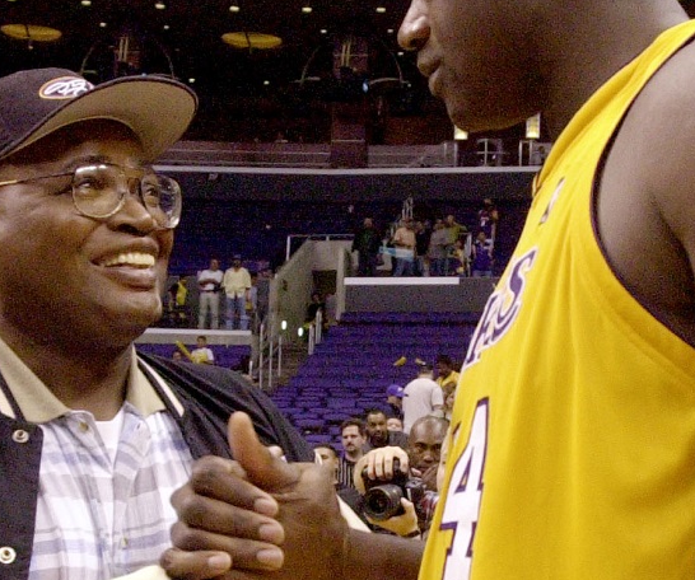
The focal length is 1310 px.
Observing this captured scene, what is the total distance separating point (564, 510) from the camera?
108 cm

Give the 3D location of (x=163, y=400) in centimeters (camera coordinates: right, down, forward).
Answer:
(-28, 17, 203)

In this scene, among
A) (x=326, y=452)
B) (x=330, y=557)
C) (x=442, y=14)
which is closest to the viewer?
(x=442, y=14)

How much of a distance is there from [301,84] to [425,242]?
5.53m

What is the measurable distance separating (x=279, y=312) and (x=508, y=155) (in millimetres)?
5669

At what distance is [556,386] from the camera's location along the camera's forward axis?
1089 mm

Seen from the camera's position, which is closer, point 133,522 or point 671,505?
point 671,505

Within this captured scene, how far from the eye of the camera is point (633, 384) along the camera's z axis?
1.03 meters

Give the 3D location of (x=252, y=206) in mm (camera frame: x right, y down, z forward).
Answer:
(-1863, -1619, 26496)

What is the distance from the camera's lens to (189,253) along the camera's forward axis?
2609 centimetres

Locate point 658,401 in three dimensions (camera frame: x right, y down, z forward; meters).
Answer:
(0.24, 0.09, 1.02)

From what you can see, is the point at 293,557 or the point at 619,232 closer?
the point at 619,232

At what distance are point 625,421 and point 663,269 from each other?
0.41ft

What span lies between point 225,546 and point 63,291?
0.57 metres

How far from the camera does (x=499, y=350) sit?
3.87 feet

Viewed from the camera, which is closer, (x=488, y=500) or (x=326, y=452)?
(x=488, y=500)

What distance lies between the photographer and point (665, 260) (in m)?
1.02

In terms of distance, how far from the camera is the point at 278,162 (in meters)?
26.1

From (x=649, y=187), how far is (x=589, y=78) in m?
0.29

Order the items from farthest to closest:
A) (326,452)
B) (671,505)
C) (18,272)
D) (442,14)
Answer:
(326,452) > (18,272) > (442,14) > (671,505)

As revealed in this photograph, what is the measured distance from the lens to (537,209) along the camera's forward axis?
49.8 inches

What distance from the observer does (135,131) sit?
6.85 ft

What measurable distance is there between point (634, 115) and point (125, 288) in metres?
1.02
